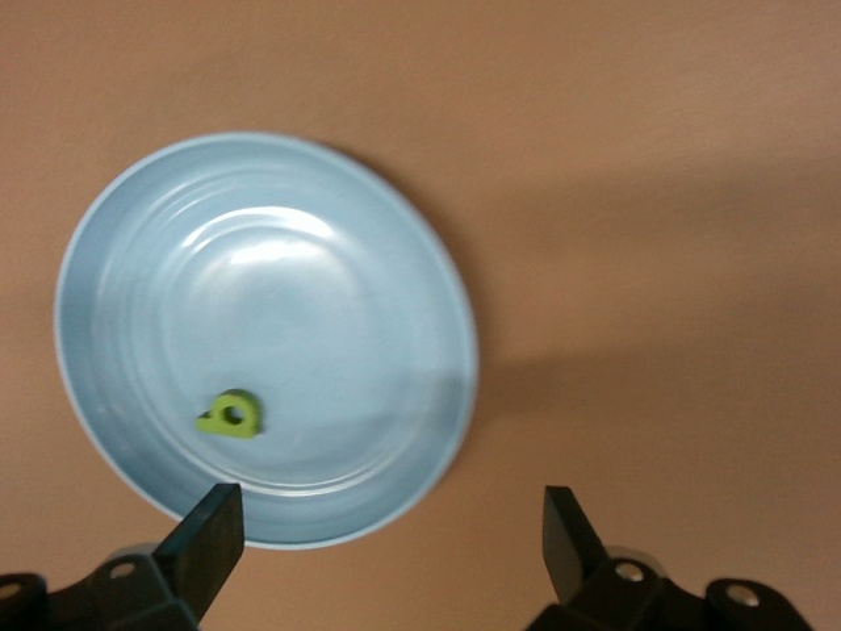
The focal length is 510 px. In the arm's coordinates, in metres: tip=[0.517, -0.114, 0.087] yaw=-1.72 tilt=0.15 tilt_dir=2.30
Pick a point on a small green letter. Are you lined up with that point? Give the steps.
Small green letter: at (231, 414)
Spot straight below the gripper: (420, 413)
Offset right in the picture ~ -0.099 m
Offset up in the picture ~ -0.005 m
Picture right, in the arm's axes = (cos(yaw), sin(yaw)) = (cos(-1.72), sin(-1.72)) = (-0.149, -0.989)
Picture up, in the arm's axes = (-sin(yaw), cos(yaw)) = (0.989, -0.149)
Move = offset right * picture right + offset up * picture up = -0.099 * (-0.149, -0.989) + (-0.005) * (0.989, -0.149) = (0.010, 0.099) m
Goal = tip + move = (0.517, -0.114) + (0.010, 0.099) = (0.527, -0.015) m
Distance to move = sqrt(0.010**2 + 0.099**2) = 0.100 m
Lined up (within 0.02 m)? 0.100 >= 0.02, so no
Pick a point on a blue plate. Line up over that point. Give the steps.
Blue plate: at (264, 263)
Spot straight below the gripper: (420, 413)
Offset right in the picture ~ -0.075 m
Offset up in the picture ~ 0.074 m
Picture right, in the arm's axes = (cos(yaw), sin(yaw)) = (cos(-1.72), sin(-1.72)) = (-0.149, -0.989)
Picture up, in the arm's axes = (-sin(yaw), cos(yaw)) = (0.989, -0.149)
Move = offset right * picture right + offset up * picture up = -0.075 * (-0.149, -0.989) + 0.074 * (0.989, -0.149) = (0.084, 0.063) m
Goal = tip + move = (0.517, -0.114) + (0.084, 0.063) = (0.601, -0.051) m
Distance to move = sqrt(0.084**2 + 0.063**2) = 0.105 m
Lined up before moving (within 0.02 m)? 0.105 >= 0.02, so no
